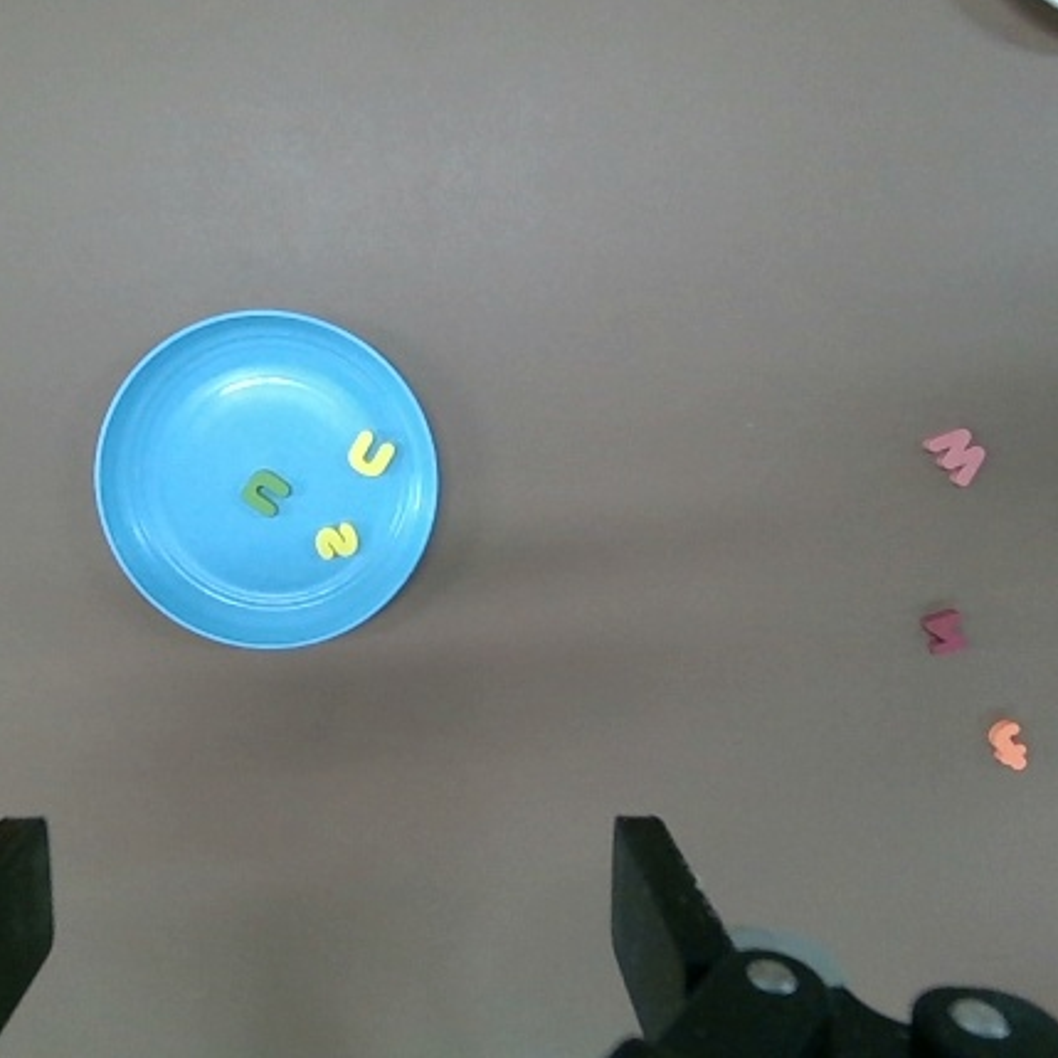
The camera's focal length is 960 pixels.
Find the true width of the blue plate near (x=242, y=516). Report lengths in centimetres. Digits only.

19.6

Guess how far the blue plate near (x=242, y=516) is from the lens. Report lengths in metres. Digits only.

0.572

